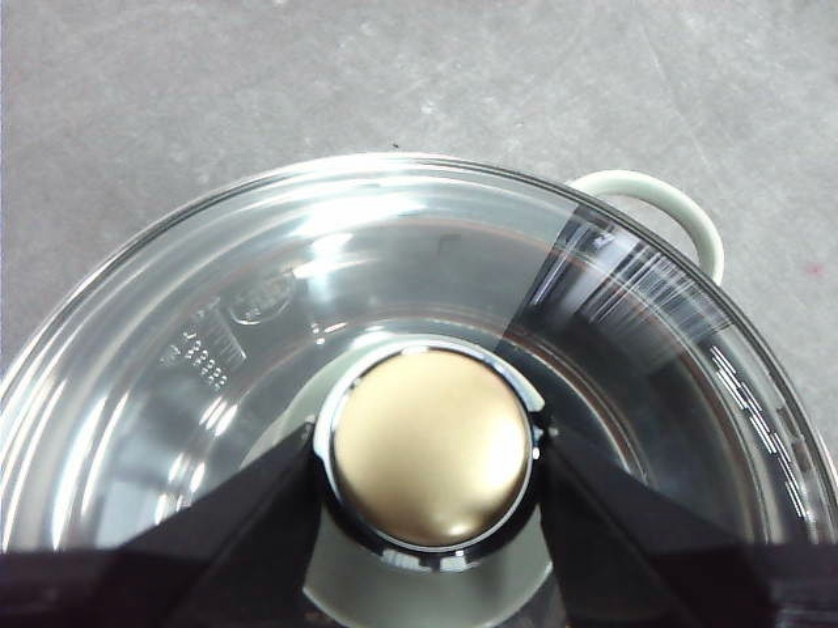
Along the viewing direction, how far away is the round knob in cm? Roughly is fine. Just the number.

11

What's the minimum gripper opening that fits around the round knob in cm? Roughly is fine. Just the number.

3

